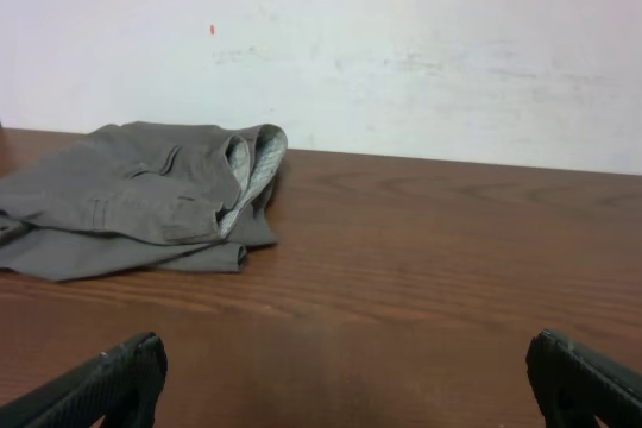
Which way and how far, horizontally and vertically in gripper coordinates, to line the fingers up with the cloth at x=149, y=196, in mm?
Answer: Left by 186 mm / down by 70 mm.
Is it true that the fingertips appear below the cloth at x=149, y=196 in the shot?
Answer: Yes.
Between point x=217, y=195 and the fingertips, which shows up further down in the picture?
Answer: The fingertips.
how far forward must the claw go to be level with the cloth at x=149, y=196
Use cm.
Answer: 25.7 cm.
